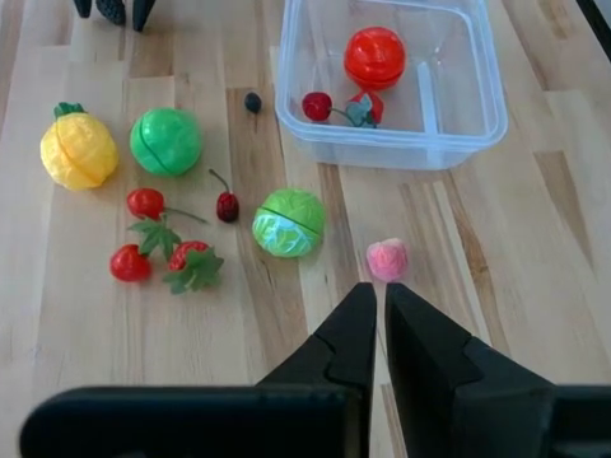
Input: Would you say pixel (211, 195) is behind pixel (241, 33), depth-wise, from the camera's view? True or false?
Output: false
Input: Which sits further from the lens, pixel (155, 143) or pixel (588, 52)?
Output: pixel (588, 52)
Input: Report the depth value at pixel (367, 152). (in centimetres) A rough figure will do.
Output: ~32 centimeters
